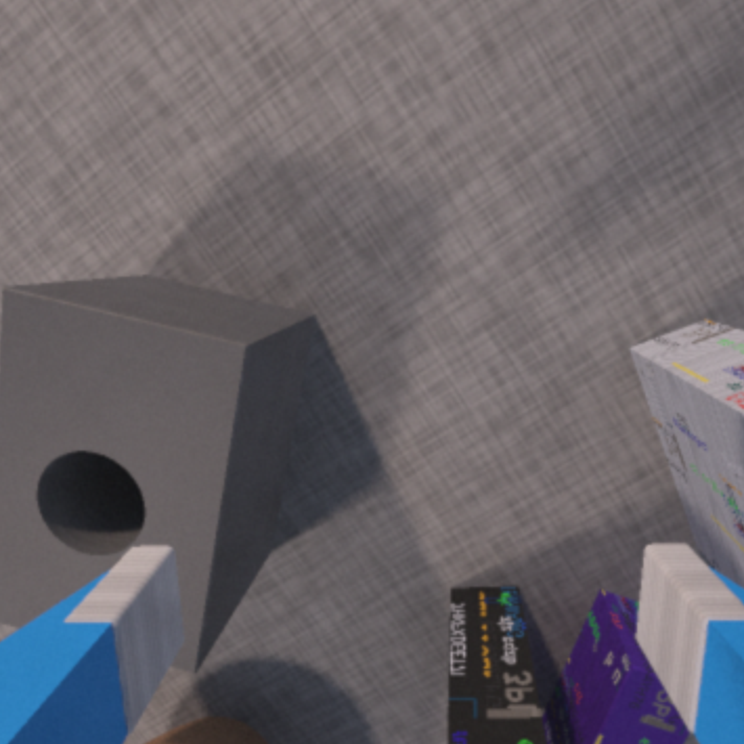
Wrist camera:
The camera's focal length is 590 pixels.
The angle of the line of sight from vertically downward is 14°.
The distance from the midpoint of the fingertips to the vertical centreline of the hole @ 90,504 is 0.091 metres.
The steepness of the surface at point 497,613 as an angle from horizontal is 90°.
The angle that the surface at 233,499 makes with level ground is 90°.
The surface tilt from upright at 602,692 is 0°.
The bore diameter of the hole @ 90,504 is 0.031 metres.
